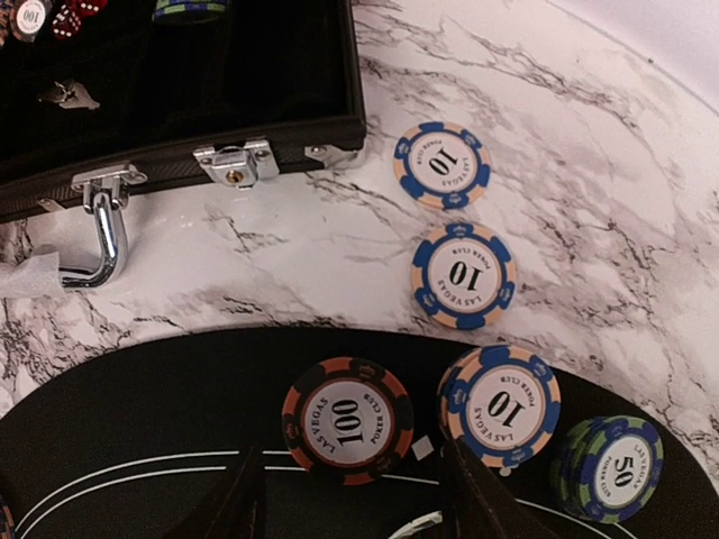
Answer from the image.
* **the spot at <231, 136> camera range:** 120 millimetres.
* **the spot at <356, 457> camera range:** 107 millimetres.
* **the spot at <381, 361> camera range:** 130 millimetres.
